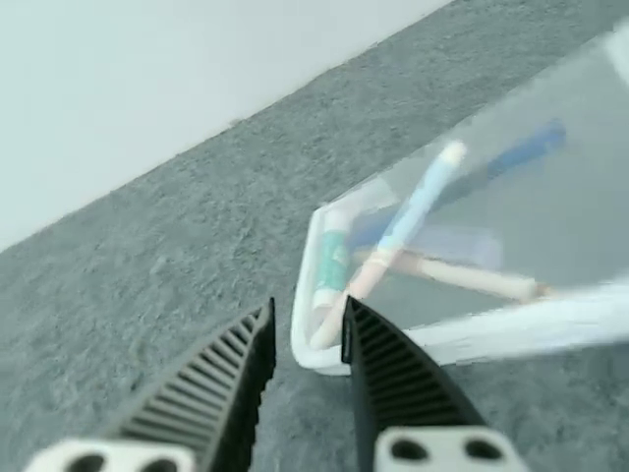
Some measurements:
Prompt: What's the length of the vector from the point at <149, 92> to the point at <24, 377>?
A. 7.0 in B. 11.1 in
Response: B

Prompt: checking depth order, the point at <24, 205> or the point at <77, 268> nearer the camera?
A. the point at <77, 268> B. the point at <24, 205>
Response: A

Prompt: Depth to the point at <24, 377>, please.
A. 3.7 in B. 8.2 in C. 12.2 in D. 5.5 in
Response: C

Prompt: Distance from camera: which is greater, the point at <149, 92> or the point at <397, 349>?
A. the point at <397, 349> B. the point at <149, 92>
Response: B

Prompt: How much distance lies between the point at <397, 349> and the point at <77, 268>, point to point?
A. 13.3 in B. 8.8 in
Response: A

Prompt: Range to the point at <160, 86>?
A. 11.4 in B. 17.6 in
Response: B

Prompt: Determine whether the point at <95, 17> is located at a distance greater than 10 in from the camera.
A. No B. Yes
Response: B

